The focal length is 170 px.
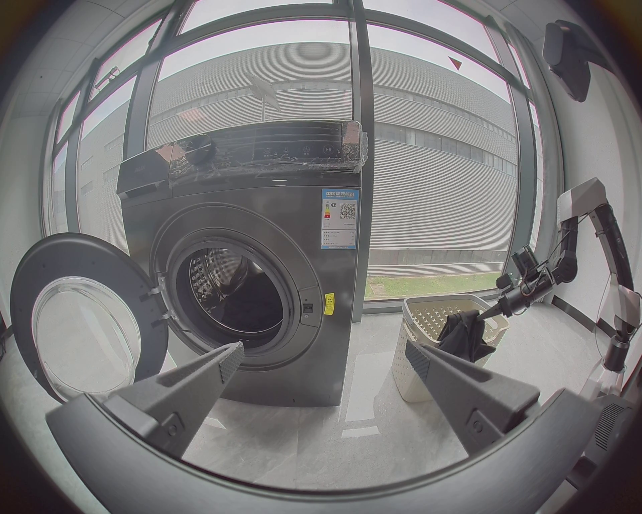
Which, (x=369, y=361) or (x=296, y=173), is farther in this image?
(x=369, y=361)

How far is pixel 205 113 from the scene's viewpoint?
738 millimetres

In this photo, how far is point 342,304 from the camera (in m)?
0.37

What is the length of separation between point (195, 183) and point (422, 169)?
3.503ft

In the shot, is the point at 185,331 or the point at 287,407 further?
the point at 287,407

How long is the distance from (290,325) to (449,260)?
3.881 feet

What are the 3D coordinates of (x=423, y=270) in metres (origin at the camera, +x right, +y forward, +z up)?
(0.684, 1.058, -0.088)

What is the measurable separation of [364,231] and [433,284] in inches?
28.20

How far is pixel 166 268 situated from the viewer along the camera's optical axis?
0.34 metres

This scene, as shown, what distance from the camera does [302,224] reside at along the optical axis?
0.31m

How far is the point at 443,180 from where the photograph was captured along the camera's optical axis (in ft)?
2.84

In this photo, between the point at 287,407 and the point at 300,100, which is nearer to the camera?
the point at 287,407

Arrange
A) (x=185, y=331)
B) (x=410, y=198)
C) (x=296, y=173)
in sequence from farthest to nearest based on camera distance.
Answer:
(x=410, y=198) > (x=185, y=331) > (x=296, y=173)

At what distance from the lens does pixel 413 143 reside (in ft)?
2.62

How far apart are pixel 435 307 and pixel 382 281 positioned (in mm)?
451

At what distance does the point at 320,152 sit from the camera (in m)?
0.27

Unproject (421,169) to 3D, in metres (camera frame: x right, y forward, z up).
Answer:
(0.579, 0.846, 0.501)

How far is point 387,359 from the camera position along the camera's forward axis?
2.388ft

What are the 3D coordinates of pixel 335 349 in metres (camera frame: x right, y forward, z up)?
(0.038, 0.410, -0.235)

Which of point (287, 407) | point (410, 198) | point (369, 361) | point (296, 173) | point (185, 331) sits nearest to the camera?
point (296, 173)

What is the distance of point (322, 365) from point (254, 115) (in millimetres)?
1181

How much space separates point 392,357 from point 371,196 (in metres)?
0.79

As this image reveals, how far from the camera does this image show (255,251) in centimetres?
33.2
